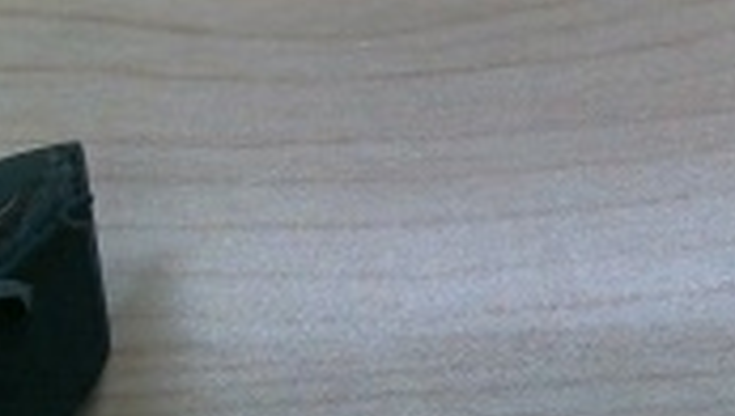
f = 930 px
<question>Estimate the distance from the camera to the surface at 172,278. Answer in mm. Answer in JSON.</question>
<answer>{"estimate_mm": 103}</answer>
<question>Tell me if the surface at 112,320 is nearer to the camera than 200 mm. Answer in JSON.</question>
<answer>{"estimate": true}</answer>
<question>Guess how far the surface at 23,65 is from the lens. Answer in mm. Answer in JSON.</question>
<answer>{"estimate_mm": 115}</answer>
<question>From the camera, how far is the surface at 477,108? Answer in mm. Answer in JSON.</question>
<answer>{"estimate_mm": 107}</answer>
<question>Find the distance between the surface at 545,379 and the camera. Answer in mm. Answer in JSON.</question>
<answer>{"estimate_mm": 95}</answer>
<question>Less than 60 mm between the lens and the surface at 732,235? Answer in JSON.</question>
<answer>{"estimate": false}</answer>
<question>how far between the surface at 172,278 and the surface at 477,108
Answer in mm. Answer in JSON.</question>
<answer>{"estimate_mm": 39}</answer>
<question>If I'm looking through this camera, how far away is the surface at 150,48? Answer in mm. Answer in JSON.</question>
<answer>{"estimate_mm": 114}</answer>
